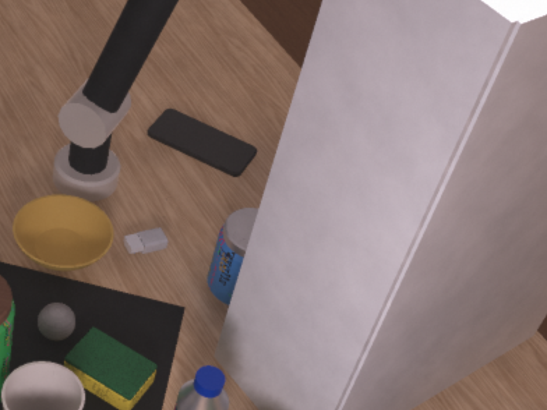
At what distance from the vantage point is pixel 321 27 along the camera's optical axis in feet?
3.034

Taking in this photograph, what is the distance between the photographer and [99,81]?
125.8 centimetres

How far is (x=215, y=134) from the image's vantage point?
4.977 feet

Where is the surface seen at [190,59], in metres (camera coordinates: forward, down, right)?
(1.645, -0.224, -0.128)

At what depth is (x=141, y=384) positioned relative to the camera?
3.788 feet

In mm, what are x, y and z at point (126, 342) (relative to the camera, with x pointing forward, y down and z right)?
(1229, 158, -169)

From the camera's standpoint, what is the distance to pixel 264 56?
1692 mm

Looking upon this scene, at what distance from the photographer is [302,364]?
1.113 meters

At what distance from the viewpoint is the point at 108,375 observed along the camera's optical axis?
1.152 m

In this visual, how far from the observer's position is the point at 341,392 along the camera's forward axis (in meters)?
1.076

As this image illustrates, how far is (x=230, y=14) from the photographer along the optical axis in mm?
1756

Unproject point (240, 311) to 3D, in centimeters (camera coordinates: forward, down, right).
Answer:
(117.0, 11.6, -3.6)
